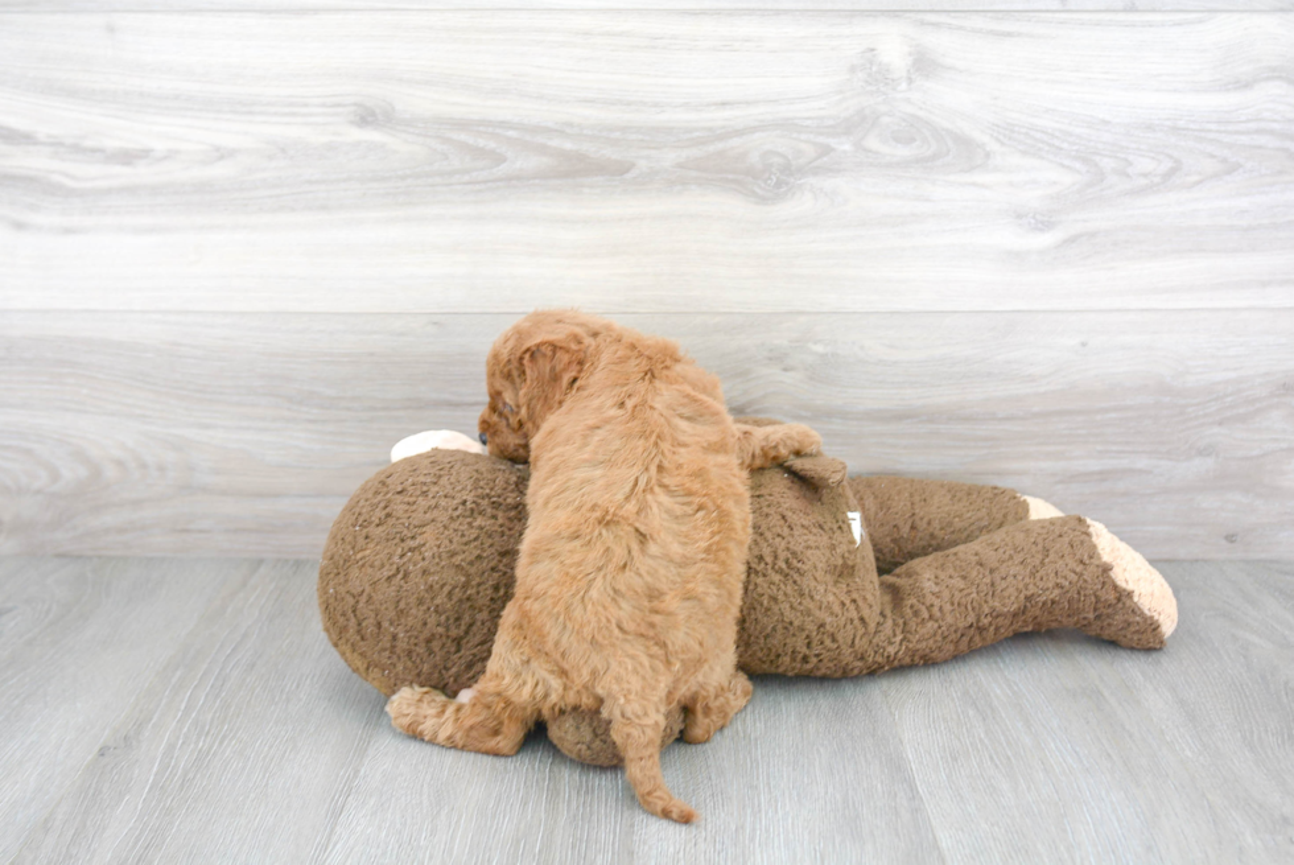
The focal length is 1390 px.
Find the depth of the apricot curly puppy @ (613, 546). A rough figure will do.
911 mm
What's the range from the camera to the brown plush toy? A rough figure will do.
1034 mm
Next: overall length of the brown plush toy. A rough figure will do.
634 mm
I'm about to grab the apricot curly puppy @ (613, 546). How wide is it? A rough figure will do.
148 mm
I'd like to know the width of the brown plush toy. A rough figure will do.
244 mm
